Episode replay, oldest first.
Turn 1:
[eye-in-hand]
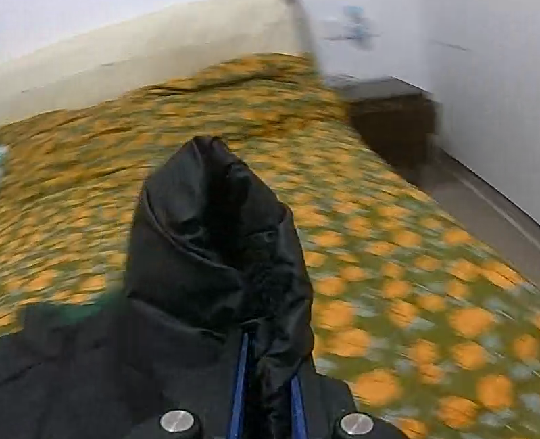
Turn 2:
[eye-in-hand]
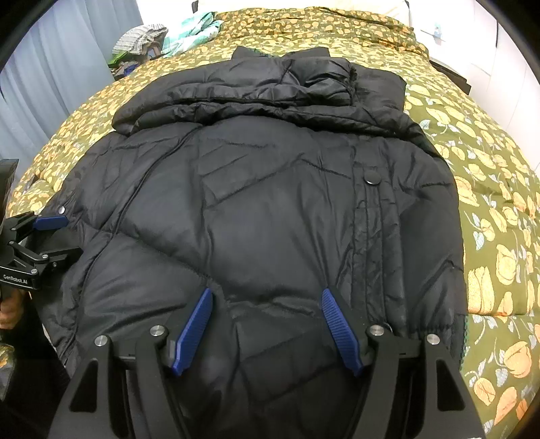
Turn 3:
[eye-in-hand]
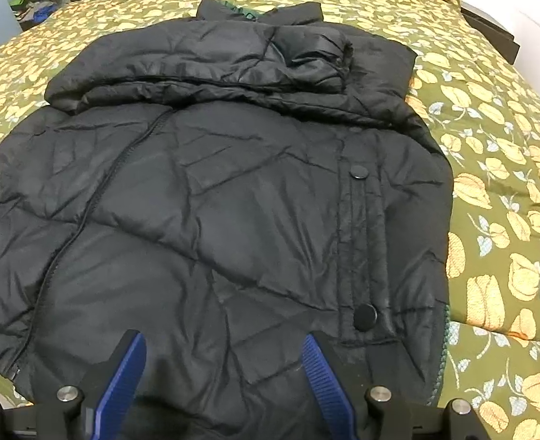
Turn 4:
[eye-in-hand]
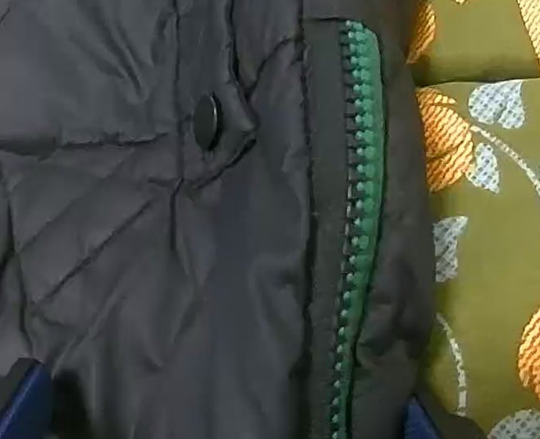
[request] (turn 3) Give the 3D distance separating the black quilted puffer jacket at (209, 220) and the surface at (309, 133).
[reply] about 0.13 m
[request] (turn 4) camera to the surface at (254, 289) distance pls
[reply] about 0.10 m
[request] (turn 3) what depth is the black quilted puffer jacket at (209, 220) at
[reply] about 0.19 m
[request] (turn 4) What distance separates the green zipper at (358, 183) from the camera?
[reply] about 0.10 m
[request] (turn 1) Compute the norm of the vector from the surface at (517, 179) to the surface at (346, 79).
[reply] about 0.91 m
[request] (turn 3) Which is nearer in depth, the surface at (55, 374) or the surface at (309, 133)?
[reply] the surface at (55, 374)
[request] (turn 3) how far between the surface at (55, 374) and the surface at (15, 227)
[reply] about 0.14 m
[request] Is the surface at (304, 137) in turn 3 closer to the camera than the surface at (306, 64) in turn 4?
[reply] no
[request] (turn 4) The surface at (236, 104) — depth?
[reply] about 0.13 m
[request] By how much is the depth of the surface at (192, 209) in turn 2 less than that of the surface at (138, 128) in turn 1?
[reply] 1.25 m
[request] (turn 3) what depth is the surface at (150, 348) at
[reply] about 0.13 m
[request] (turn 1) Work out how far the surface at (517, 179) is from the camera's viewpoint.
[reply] about 1.38 m
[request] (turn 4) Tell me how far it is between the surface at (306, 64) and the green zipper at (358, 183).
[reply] about 0.03 m
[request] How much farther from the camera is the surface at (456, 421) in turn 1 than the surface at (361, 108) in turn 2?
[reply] 0.17 m
